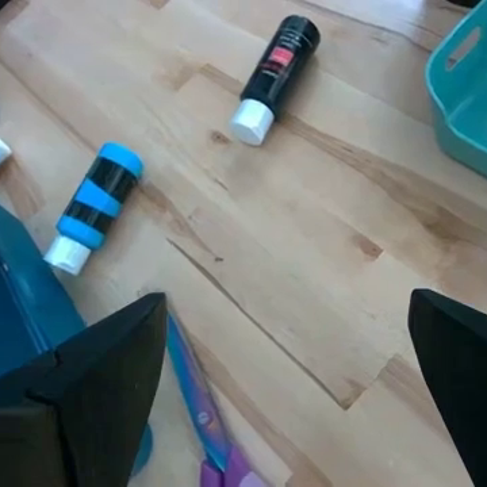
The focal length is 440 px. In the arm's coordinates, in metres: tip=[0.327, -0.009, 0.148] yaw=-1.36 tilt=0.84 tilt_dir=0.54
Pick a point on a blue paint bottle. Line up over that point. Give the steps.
Blue paint bottle: at (112, 176)
Going straight down, the gripper lands at: (370, 382)
Error right in the image ≈ -0.165 m
Error up in the image ≈ 0.146 m
Image right, in the arm's axes = (cos(yaw), sin(yaw)) = (cos(-1.36), sin(-1.36)) = (0.209, -0.978)
Image up, in the arm's axes = (-sin(yaw), cos(yaw)) = (0.978, 0.209)
Move = error right × image right + error up × image up = -0.165 × (0.209, -0.978) + 0.146 × (0.978, 0.209) = (0.108, 0.192) m
Goal = tip + move = (0.327, -0.009) + (0.108, 0.192) = (0.435, 0.183) m
Distance to move = √(0.108² + 0.192²) = 0.220 m
Already lined up (within 0.02 m)? 0.220 ≥ 0.02, so no
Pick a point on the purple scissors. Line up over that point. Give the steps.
Purple scissors: at (211, 432)
Going straight down, the gripper lands at: (370, 382)
Error right in the image ≈ -0.089 m
Error up in the image ≈ -0.026 m
Image right, in the arm's axes = (cos(yaw), sin(yaw)) = (cos(-1.36), sin(-1.36)) = (0.209, -0.978)
Image up, in the arm's axes = (-sin(yaw), cos(yaw)) = (0.978, 0.209)
Move = error right × image right + error up × image up = -0.089 × (0.209, -0.978) + (-0.026) × (0.978, 0.209) = (-0.044, 0.082) m
Goal = tip + move = (0.327, -0.009) + (-0.044, 0.082) = (0.283, 0.073) m
Distance to move = √((-0.044)² + 0.082²) = 0.093 m
Already lined up (within 0.02 m)? 0.093 ≥ 0.02, so no
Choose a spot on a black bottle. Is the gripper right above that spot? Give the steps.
Black bottle: at (295, 41)
Going straight down, the gripper lands at: (370, 382)
Error right in the image ≈ -0.025 m
Error up in the image ≈ 0.235 m
Image right, in the arm's axes = (cos(yaw), sin(yaw)) = (cos(-1.36), sin(-1.36)) = (0.209, -0.978)
Image up, in the arm's axes = (-sin(yaw), cos(yaw)) = (0.978, 0.209)
Move = error right × image right + error up × image up = -0.025 × (0.209, -0.978) + 0.235 × (0.978, 0.209) = (0.225, 0.074) m
Goal = tip + move = (0.327, -0.009) + (0.225, 0.074) = (0.552, 0.065) m
Distance to move = √(0.225² + 0.074²) = 0.237 m
Lined up (within 0.02 m)? 0.237 ≥ 0.02, so no
